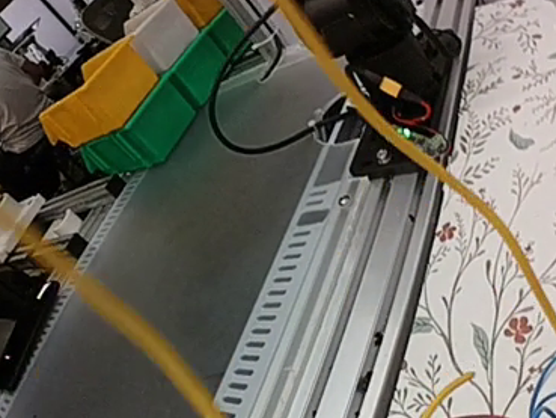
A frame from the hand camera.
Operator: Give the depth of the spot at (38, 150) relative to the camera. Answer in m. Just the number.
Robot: 2.719
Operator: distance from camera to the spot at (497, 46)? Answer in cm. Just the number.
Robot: 43.3
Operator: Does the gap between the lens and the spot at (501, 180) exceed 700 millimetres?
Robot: No
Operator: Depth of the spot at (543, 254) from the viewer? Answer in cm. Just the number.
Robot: 26.8
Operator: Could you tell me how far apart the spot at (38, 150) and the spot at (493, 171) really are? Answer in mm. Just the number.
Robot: 2843
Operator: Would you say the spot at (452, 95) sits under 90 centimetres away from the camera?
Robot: Yes
